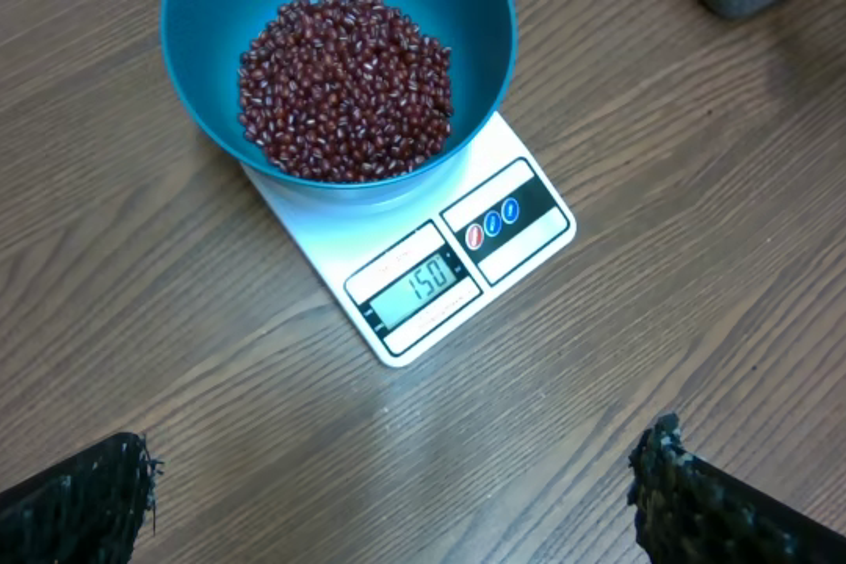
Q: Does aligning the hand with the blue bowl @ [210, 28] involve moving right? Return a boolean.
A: False
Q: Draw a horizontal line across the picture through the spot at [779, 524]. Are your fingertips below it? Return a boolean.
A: False
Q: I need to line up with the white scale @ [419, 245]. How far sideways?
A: Right: 1.3 cm
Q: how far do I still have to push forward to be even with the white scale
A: ~21.4 cm
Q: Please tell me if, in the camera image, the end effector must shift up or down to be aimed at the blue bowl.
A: Up
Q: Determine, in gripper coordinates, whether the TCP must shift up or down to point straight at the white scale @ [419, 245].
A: Down
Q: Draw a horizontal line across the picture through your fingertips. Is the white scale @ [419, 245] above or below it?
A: Above
